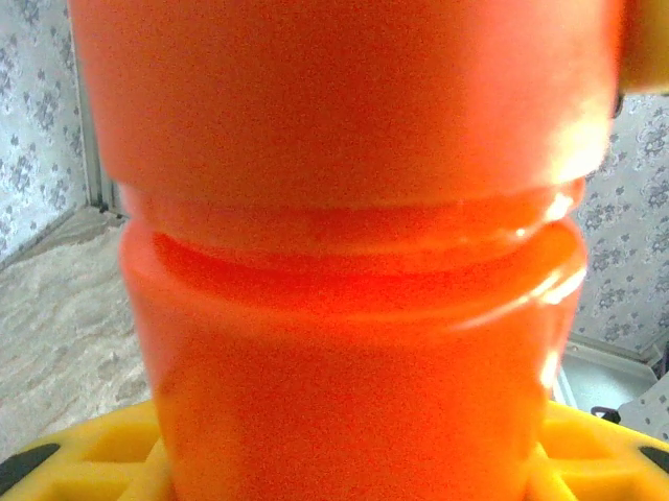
sensor-to-point (438, 207) distance: 45 mm
more distant of point (70, 419) / point (585, 423): point (70, 419)
point (4, 175) to point (70, 419) dist: 305 mm
sensor-to-point (294, 138) distance: 42 mm
